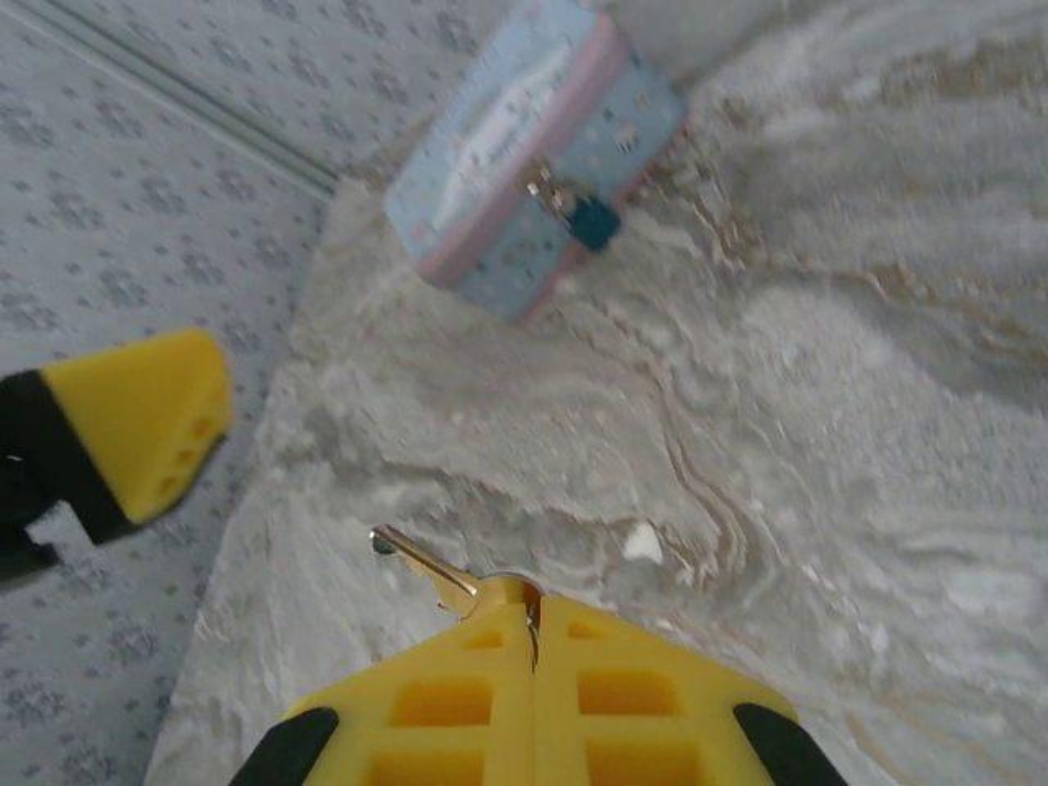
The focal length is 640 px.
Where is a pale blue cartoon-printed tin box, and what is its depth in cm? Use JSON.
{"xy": [514, 187], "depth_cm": 35.3}
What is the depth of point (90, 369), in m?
0.196
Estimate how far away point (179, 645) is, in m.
0.677
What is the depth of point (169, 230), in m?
0.714
